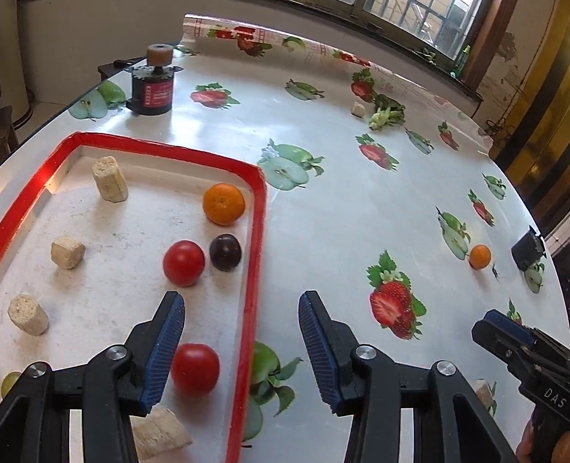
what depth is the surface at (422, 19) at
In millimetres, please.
I'd estimate 1080 millimetres.
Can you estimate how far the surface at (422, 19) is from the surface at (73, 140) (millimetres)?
Roughly 1677 millimetres.
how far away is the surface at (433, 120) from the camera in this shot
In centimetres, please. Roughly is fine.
Close to 63 centimetres.
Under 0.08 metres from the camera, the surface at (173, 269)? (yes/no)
no
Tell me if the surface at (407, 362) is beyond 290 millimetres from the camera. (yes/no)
no
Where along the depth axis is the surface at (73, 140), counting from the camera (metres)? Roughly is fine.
Roughly 0.22 metres.
